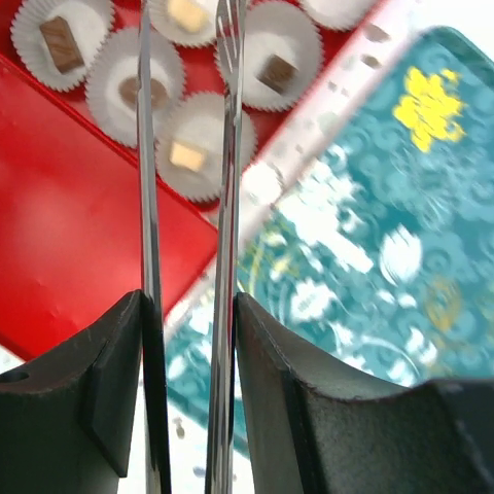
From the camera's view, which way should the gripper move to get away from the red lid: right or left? right
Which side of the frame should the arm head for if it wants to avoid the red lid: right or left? right
